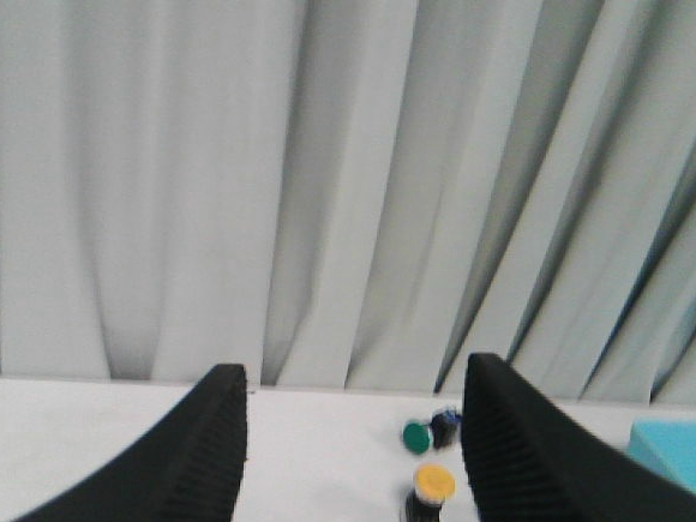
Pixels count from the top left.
(1) Width of the yellow button at (x=436, y=485) please.
(A) 3.7 centimeters
(B) 7.7 centimeters
(C) 5.4 centimeters
(D) 2.6 centimeters
Solution: A
